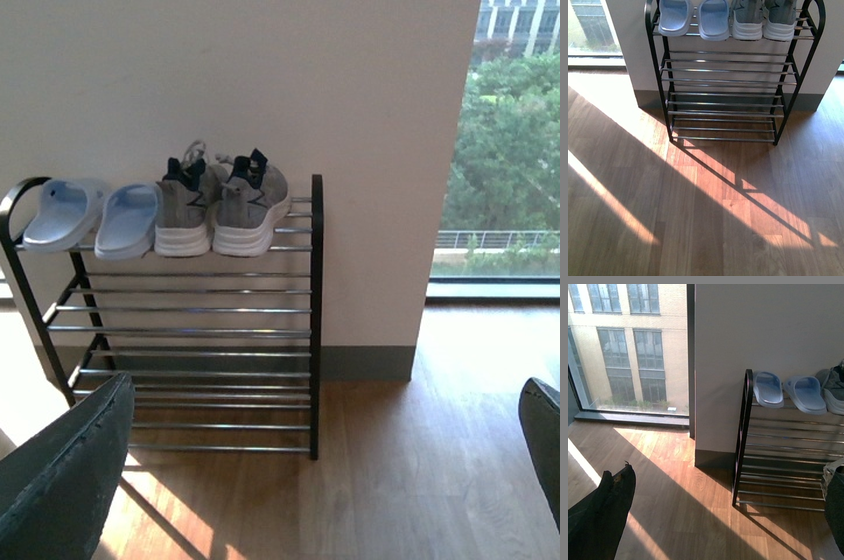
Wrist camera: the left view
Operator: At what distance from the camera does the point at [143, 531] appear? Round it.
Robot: Around 84 cm.
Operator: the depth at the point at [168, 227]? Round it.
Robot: Around 66 cm.
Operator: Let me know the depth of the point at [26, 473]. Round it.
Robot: Around 7 cm.
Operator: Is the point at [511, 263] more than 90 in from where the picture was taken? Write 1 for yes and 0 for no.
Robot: 0
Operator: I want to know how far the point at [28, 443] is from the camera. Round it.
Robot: Around 7 cm.
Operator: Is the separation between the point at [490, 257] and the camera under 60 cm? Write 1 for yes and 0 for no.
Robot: 0
